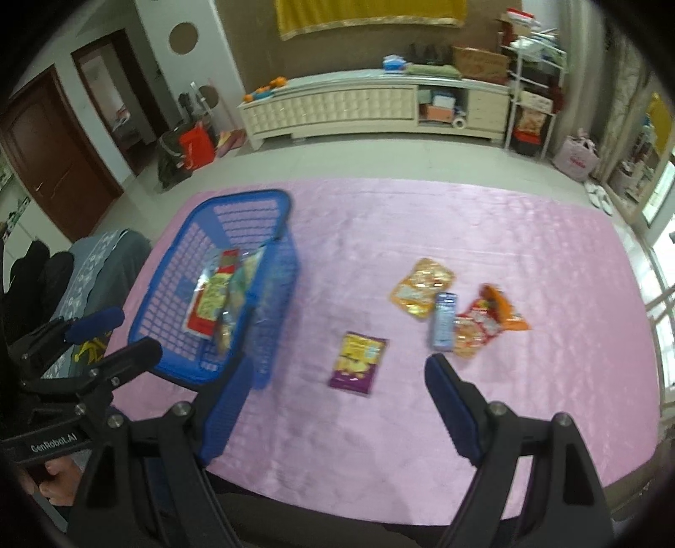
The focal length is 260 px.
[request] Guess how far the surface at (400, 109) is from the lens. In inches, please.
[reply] The surface at (400, 109) sits about 47.5 in away.
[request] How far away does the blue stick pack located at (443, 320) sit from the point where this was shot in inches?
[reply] Roughly 11.6 in.
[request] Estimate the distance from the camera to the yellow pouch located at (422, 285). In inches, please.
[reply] Close to 13.5 in.
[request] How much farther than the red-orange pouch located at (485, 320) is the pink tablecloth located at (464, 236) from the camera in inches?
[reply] The pink tablecloth located at (464, 236) is farther by 3.3 in.
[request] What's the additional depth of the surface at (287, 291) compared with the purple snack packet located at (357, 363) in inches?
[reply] Roughly 1.9 in.
